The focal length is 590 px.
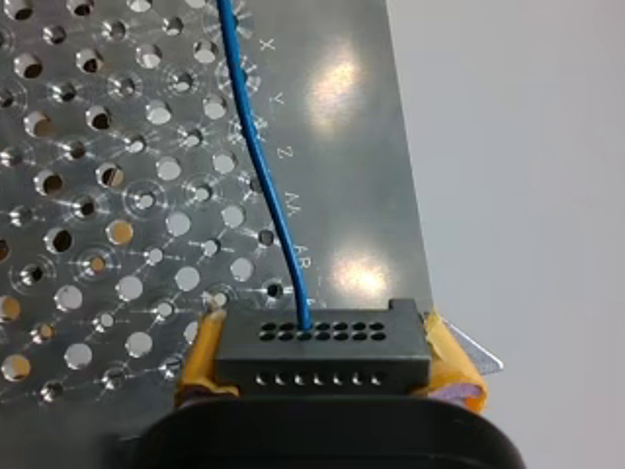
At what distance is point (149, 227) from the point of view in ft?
0.685

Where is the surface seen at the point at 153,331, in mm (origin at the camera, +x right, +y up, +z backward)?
(-56, -34, -207)

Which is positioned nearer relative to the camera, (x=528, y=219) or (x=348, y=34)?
(x=348, y=34)

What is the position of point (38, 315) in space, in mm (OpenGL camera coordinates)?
(-93, -28, -200)

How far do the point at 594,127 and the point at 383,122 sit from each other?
10.5 centimetres

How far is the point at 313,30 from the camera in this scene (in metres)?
0.226

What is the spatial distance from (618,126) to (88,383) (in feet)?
0.811

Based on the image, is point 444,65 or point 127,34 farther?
point 444,65

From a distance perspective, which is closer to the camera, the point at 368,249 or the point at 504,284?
the point at 368,249

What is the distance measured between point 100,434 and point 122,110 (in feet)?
0.371

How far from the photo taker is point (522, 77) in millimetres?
259

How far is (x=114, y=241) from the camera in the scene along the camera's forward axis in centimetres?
20.6

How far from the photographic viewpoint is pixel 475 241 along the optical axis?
0.253 meters

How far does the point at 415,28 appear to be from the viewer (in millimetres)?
248

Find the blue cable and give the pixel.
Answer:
(262, 167)

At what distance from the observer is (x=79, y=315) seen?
0.664ft

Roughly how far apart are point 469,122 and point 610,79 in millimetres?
73

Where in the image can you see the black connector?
(323, 344)

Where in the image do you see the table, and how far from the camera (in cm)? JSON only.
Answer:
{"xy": [43, 196], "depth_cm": 20.2}

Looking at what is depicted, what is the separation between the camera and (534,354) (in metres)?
0.257
